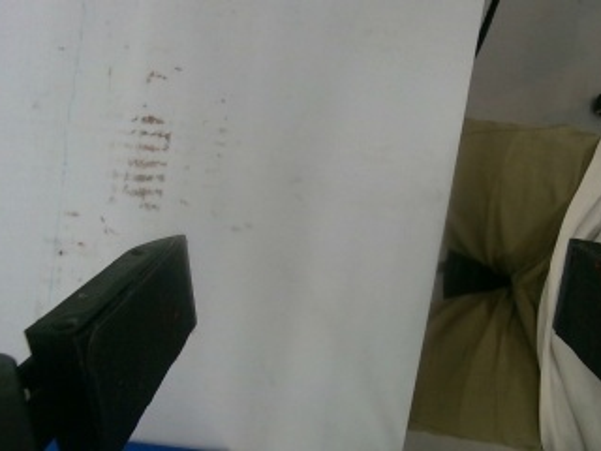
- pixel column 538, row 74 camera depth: 1.13 metres.
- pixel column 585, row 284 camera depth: 0.08 metres.
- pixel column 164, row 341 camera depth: 0.09 metres.
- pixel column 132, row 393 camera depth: 0.08 metres.
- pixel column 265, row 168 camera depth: 0.32 metres.
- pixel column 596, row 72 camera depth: 1.13 metres.
